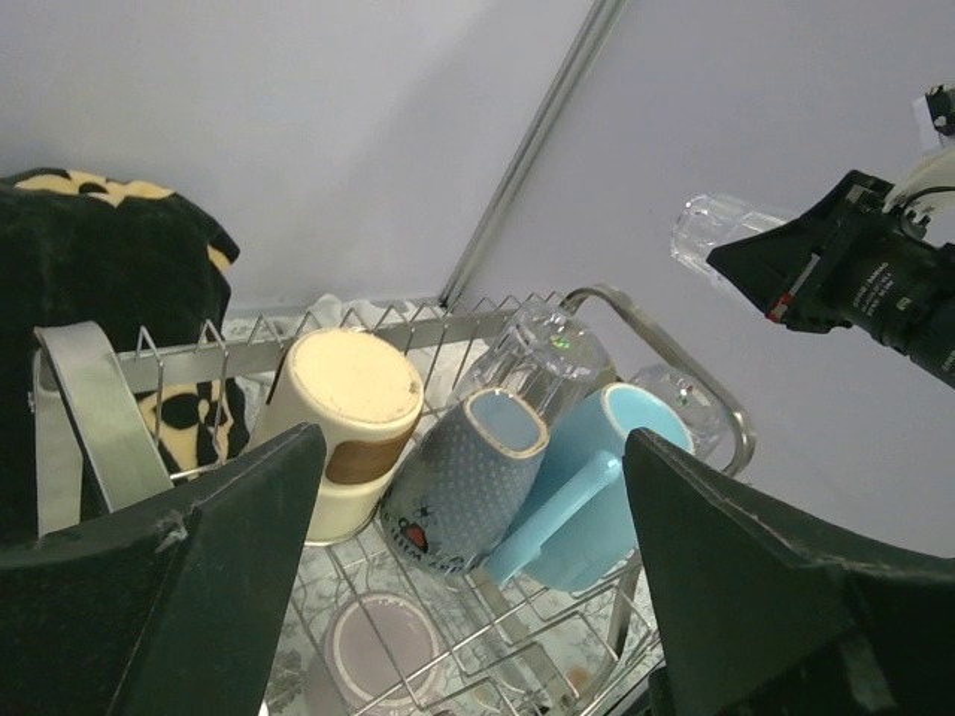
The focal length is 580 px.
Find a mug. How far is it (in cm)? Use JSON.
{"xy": [452, 500], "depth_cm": 27.3}
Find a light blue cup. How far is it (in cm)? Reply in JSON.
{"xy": [572, 530], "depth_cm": 30.7}
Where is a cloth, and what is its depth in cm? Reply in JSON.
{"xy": [124, 257], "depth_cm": 50.1}
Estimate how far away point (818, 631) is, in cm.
6.4
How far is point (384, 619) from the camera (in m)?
0.49
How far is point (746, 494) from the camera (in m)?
0.10
